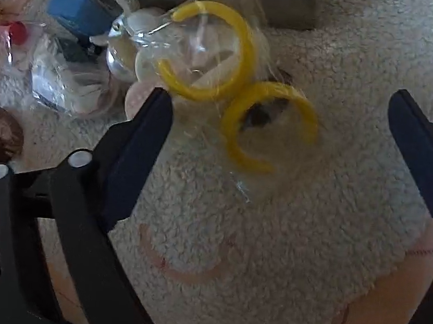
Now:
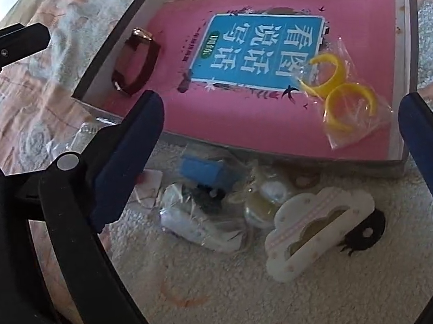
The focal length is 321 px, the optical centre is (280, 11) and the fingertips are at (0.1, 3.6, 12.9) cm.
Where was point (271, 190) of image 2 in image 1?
[137, 24]
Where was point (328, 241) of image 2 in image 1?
[204, 100]
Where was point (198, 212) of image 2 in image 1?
[60, 62]
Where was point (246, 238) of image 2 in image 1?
[106, 95]
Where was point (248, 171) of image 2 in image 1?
[121, 9]
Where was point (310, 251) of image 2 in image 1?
[176, 111]
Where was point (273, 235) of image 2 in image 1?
[134, 89]
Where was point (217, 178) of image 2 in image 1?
[80, 12]
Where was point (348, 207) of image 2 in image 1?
[233, 52]
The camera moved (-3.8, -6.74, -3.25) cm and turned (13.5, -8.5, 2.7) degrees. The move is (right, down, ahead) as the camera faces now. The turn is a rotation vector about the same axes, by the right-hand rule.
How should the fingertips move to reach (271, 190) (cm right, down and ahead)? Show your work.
In image 1: (137, 24)
Lens distortion: too large to triangulate
Estimated depth ≈ 17.0 cm
Right of the camera ≈ -0.6 cm
Down from the camera ≈ 10.7 cm
From the fingertips = (right, down, depth) − fingertips = (-0.6, 10.7, 17.0) − (0.1, 3.6, 12.9) = (-0.7, 7.1, 4.1) cm
Between the fingers? no
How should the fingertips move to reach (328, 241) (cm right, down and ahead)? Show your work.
In image 1: (204, 100)
Lens distortion: too large to triangulate
Estimated depth ≈ 14.5 cm
Right of the camera ≈ 2.6 cm
Down from the camera ≈ 13.0 cm
From the fingertips = (right, down, depth) − fingertips = (2.6, 13.0, 14.5) − (0.1, 3.6, 12.9) = (2.5, 9.4, 1.6) cm
Between the fingers? no
